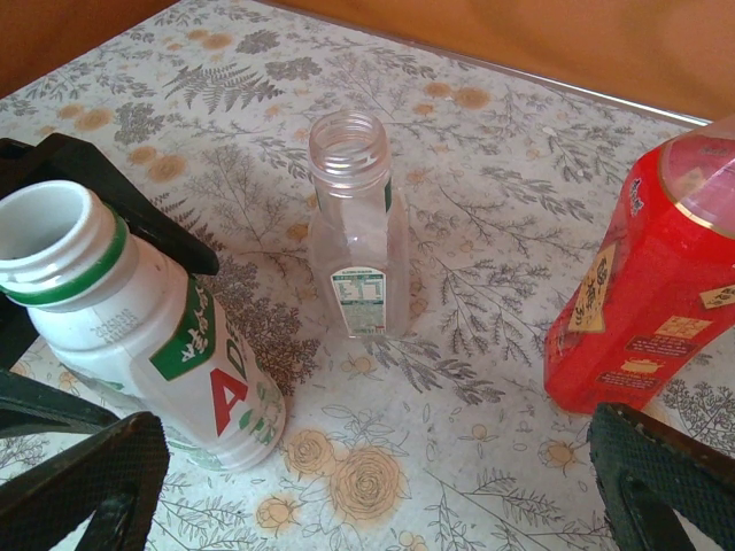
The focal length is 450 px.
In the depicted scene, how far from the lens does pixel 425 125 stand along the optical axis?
0.463 meters

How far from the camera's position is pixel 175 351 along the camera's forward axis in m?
0.170

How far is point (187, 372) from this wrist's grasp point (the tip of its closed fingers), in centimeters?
11.2

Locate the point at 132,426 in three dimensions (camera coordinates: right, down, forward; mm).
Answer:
(-45, 28, 84)

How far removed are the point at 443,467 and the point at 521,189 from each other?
0.824ft

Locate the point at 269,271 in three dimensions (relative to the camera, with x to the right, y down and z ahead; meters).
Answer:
(-0.082, -0.007, 0.369)

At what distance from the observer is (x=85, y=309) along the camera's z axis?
142mm

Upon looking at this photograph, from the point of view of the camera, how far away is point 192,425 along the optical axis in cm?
20.4

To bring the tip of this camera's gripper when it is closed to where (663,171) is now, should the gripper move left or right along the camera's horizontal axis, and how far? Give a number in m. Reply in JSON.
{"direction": "right", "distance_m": 0.106}

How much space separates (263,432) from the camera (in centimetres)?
26.0

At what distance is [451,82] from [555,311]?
30.9 centimetres

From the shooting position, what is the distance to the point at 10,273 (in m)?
0.126

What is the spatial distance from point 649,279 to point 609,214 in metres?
0.232

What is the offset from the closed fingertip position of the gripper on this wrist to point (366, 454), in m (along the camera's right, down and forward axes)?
(-0.003, 0.077, 0.183)

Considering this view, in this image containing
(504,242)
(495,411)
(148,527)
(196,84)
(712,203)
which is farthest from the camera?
(196,84)

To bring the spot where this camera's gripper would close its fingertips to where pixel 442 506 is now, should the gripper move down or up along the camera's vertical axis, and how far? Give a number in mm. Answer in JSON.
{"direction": "down", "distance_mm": 100}

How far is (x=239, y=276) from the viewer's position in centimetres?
36.8

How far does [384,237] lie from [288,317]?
130 millimetres

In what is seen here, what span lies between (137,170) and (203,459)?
1.095 feet

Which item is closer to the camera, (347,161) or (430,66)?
(347,161)

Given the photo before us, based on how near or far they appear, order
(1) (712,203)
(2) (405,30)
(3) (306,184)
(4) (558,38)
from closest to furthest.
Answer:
(1) (712,203) < (3) (306,184) < (4) (558,38) < (2) (405,30)

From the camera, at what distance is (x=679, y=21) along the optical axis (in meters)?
0.423

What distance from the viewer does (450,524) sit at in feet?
0.832

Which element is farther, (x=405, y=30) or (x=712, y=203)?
(x=405, y=30)

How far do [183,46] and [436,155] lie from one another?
40.8cm

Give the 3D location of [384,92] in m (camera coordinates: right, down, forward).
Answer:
(0.017, -0.212, 0.504)
